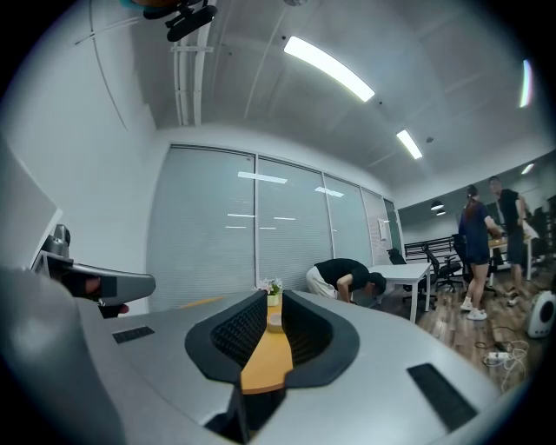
the spot at pixel <367, 224>/the spot at pixel <384, 214> closer to camera	The spot at pixel <367, 224>
depth margin the spot at pixel <372, 254> over the spot at pixel <306, 202>	0.40 metres
the spot at pixel <373, 249> range from camera	2.13 metres
